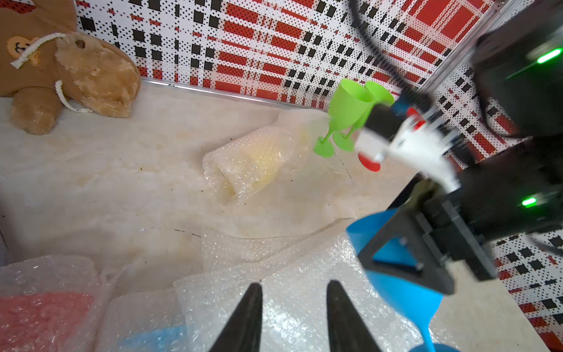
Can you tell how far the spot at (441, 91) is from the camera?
approximately 72.6 centimeters
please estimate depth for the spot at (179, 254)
approximately 31.7 centimeters
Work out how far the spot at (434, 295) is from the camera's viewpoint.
approximately 18.7 centimeters
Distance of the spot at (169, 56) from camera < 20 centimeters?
no
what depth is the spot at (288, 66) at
approximately 60.4 centimeters
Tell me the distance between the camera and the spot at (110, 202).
approximately 32.5 centimeters
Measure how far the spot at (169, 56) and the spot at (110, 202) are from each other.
approximately 34.8 centimeters
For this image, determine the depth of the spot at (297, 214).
approximately 42.8 centimeters
